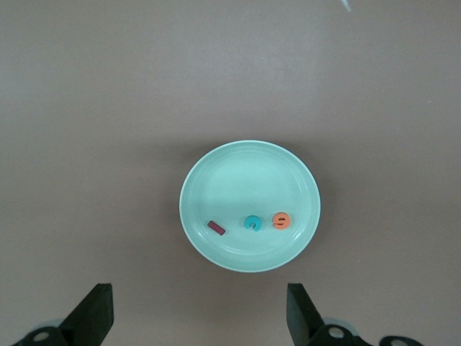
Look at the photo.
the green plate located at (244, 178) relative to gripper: 5 cm to the right; 4 cm up; 27 cm forward
